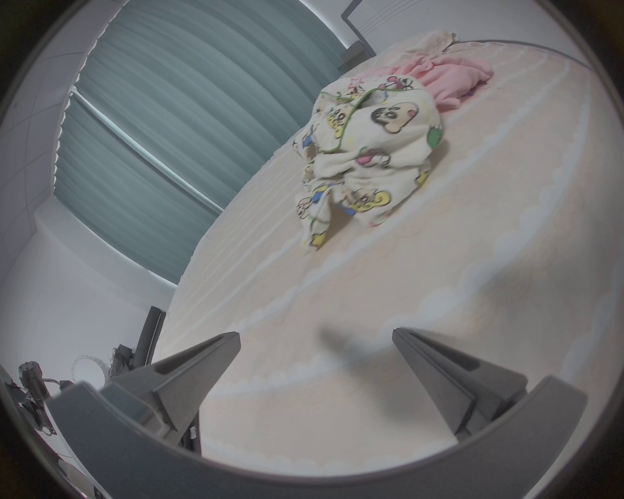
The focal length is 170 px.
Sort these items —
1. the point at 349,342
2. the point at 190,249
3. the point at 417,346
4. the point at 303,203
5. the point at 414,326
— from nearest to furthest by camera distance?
1. the point at 417,346
2. the point at 414,326
3. the point at 349,342
4. the point at 303,203
5. the point at 190,249

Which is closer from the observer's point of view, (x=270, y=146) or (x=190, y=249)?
(x=270, y=146)

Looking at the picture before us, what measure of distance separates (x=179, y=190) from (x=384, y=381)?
1.930 metres

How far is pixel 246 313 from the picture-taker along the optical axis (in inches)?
8.42

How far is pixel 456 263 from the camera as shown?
8.4 centimetres

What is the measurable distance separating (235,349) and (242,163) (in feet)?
5.141

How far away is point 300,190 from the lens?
30.9 centimetres

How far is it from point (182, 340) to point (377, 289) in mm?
535

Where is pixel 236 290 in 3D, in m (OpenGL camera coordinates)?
(-0.129, -0.071, -0.274)

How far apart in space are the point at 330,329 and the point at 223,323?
21.1cm

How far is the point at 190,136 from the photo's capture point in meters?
1.048

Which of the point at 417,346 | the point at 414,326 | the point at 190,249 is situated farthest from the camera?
the point at 190,249

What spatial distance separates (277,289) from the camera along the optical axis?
19.5 centimetres

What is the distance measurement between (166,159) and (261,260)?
5.576 feet

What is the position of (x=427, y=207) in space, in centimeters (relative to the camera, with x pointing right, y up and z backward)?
(9.4, 3.4, -11.7)

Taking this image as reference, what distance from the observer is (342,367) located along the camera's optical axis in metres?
0.100

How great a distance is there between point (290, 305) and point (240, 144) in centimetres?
150.5

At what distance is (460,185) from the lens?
10.3 cm

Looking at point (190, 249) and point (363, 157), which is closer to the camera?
point (363, 157)

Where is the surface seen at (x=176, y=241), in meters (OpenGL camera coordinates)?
(-1.602, 0.099, -1.666)

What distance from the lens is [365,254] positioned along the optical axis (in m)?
0.138

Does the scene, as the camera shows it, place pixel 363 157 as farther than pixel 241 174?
No

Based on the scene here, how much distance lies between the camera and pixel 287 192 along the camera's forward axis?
0.357 m
